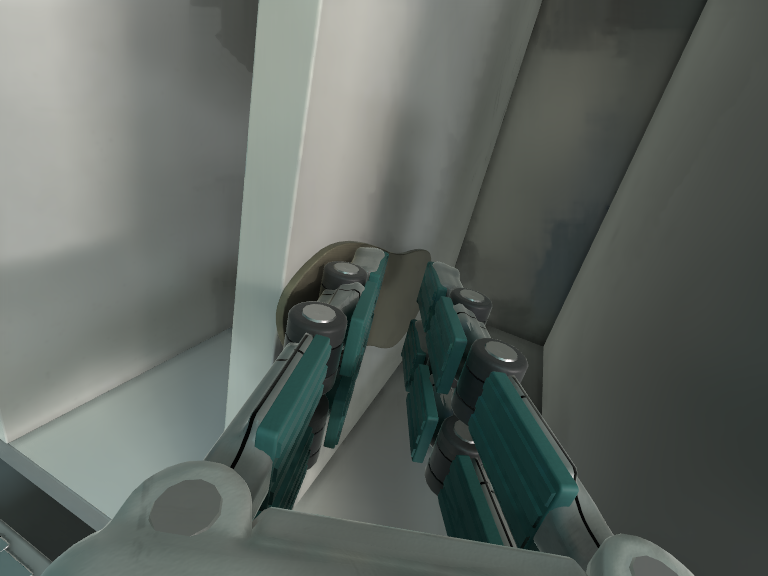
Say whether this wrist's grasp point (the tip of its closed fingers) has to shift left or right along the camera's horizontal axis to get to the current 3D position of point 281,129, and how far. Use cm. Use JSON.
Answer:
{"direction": "left", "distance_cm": 3.0}

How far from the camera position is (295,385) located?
0.232ft

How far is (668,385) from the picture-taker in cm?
15.0

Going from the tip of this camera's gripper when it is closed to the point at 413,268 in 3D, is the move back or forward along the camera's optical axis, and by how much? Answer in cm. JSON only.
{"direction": "forward", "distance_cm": 10.6}

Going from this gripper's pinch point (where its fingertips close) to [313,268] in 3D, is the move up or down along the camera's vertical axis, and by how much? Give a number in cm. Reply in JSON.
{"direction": "up", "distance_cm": 2.2}

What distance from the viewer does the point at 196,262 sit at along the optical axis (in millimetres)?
284

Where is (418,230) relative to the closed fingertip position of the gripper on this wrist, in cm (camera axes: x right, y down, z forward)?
(1.9, -5.2, 9.4)

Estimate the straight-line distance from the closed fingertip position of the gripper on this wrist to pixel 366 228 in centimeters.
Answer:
4.3

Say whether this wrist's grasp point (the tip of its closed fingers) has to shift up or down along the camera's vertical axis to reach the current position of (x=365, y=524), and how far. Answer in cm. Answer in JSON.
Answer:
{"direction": "down", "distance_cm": 1.8}

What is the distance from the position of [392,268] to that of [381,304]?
0.071 ft

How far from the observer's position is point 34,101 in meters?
0.17

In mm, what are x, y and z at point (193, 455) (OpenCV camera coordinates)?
(-113, 100, 225)

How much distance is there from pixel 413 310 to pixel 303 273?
19.7cm

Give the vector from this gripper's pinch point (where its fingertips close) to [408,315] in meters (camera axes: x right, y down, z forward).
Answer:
(0.016, 0.006, 0.148)

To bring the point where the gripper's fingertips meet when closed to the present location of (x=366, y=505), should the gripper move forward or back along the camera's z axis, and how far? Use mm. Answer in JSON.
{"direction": "forward", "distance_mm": 73}

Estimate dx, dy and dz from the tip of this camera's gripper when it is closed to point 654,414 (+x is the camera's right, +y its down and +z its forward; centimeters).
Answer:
(10.6, 3.6, 0.4)

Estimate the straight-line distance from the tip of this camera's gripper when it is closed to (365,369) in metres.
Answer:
0.10

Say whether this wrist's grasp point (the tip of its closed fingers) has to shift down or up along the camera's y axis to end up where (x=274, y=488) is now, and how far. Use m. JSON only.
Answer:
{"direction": "down", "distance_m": 0.020}

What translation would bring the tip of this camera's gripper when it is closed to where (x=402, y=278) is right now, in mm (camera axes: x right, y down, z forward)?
(9, -21, 88)
